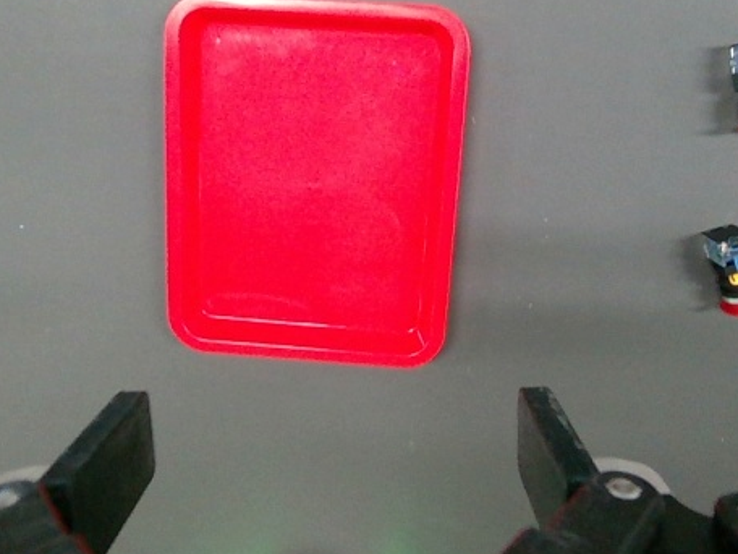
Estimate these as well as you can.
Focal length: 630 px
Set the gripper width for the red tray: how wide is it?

26.5 cm

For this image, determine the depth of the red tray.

57.5 cm

